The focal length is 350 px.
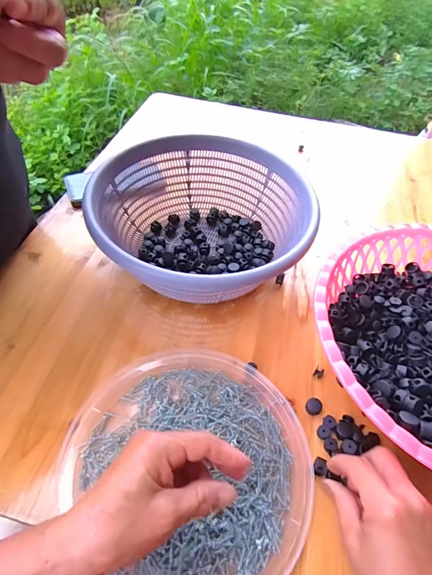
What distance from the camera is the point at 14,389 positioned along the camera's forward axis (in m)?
0.389

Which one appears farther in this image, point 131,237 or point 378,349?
point 131,237

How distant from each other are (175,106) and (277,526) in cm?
82.7

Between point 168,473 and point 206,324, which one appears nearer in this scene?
point 168,473

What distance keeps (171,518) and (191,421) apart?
0.475 feet

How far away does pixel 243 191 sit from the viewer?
1.857 feet

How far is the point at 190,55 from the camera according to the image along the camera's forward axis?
2194 millimetres

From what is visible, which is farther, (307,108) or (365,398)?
(307,108)

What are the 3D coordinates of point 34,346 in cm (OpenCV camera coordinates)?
(-21.8, 7.1, 42.3)

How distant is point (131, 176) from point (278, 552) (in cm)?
47.2

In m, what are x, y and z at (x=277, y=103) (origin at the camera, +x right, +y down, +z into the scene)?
(0.400, -1.197, 2.281)

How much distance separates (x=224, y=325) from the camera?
0.461m

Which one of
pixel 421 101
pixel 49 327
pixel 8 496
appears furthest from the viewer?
pixel 421 101

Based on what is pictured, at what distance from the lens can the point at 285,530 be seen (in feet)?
1.022

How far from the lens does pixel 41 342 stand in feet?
1.398

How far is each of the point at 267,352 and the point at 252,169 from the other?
11.21 inches

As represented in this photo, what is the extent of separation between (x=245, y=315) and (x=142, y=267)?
164mm

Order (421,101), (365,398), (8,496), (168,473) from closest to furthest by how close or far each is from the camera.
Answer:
(168,473) → (365,398) → (8,496) → (421,101)

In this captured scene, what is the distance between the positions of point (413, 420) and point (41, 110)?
245.4 centimetres

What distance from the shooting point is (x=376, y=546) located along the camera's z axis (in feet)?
0.802

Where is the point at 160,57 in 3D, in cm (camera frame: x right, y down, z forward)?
(-35.1, -146.6, 223.6)

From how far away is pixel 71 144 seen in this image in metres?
1.895

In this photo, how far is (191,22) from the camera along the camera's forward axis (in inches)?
88.71
